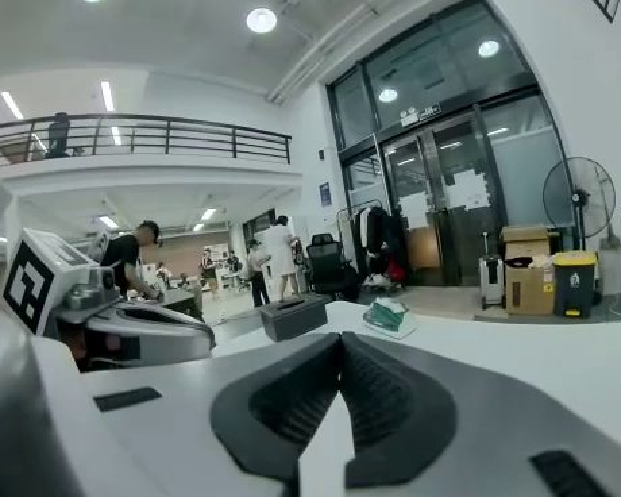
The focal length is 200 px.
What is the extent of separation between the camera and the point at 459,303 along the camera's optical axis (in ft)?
6.727

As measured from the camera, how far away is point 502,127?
5.393ft

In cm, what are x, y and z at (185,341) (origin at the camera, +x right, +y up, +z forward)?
(-10.0, -7.3, 14.8)

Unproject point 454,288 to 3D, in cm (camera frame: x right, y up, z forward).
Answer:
(206.8, -62.0, 250.5)

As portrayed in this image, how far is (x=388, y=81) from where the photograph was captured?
2859 millimetres

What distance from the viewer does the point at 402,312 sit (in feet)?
1.777

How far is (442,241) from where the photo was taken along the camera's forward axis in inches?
102.94

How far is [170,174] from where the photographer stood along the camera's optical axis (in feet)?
9.820

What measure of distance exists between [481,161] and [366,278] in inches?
101.56

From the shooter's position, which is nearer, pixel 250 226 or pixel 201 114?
pixel 201 114

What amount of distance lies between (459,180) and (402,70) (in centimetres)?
227.3

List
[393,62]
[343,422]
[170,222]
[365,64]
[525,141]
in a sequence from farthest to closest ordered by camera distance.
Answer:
1. [170,222]
2. [365,64]
3. [393,62]
4. [525,141]
5. [343,422]

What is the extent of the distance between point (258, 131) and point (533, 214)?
518.9 cm

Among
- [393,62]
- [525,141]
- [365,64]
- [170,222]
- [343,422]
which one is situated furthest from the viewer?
[170,222]

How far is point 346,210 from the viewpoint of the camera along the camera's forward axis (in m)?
3.726

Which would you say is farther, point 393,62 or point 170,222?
point 170,222

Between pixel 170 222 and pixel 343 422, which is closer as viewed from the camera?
pixel 343 422

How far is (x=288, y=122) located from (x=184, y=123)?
98.23 inches

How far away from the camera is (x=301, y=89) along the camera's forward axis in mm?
4126

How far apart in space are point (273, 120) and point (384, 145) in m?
2.914

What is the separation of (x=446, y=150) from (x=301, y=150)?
3.110 m

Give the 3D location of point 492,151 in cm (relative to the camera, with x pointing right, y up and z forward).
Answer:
(228.4, 123.1, 180.7)

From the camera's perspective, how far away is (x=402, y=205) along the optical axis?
305.9 cm
